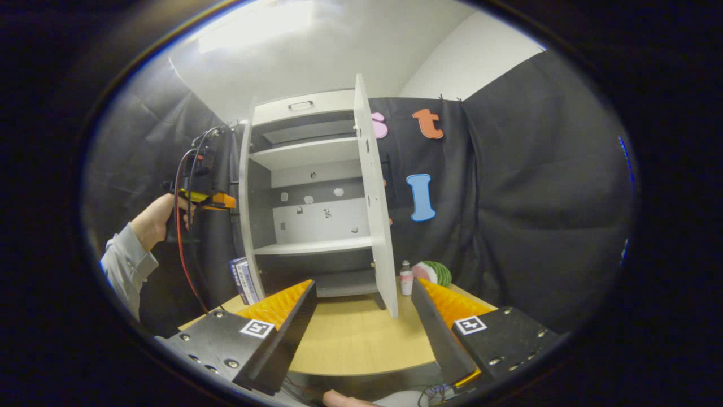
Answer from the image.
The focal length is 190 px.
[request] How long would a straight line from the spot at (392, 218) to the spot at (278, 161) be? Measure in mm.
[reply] 718 millimetres
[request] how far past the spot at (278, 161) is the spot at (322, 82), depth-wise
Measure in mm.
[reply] 1050 millimetres
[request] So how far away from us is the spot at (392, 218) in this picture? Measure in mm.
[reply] 1054 millimetres
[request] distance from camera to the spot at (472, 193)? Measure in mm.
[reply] 1012 millimetres
